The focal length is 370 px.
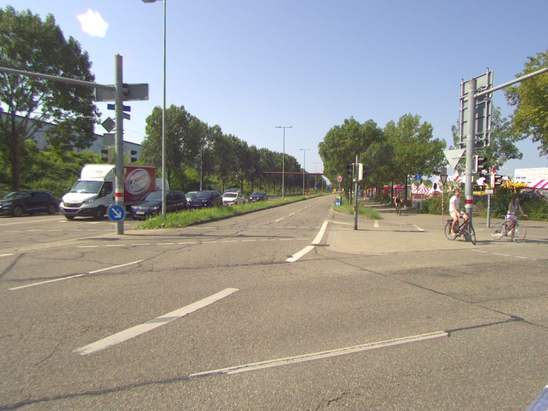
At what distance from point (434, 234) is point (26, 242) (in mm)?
15571

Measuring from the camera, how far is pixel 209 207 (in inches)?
895

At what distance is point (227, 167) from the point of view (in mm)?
63114

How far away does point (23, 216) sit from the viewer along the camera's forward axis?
793 inches

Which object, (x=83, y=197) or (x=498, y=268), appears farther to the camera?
(x=83, y=197)

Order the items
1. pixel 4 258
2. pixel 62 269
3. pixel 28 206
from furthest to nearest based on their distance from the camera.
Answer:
pixel 28 206
pixel 4 258
pixel 62 269

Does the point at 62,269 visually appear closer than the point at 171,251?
Yes

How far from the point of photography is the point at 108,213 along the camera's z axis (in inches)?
520

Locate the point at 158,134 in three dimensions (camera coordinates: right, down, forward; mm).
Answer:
(-13994, -8278, 43759)

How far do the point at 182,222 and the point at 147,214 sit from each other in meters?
3.71

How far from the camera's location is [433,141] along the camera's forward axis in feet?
118

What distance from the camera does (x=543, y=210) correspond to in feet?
83.7

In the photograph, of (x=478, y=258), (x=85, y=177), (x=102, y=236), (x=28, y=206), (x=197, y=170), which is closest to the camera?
(x=478, y=258)

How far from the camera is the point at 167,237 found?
12690 millimetres

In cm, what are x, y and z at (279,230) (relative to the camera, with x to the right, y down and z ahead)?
(21, 104, 1589)

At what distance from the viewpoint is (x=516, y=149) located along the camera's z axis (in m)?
27.0

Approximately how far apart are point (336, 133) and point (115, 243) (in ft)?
87.1

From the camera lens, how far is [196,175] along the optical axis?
7203 centimetres

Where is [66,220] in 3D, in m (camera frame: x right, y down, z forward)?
(-10.30, 0.73, 17.88)

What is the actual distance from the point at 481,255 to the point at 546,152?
2304cm

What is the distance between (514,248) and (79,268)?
479 inches

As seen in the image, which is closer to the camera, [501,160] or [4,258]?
[4,258]

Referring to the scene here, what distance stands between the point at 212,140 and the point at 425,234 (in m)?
48.9
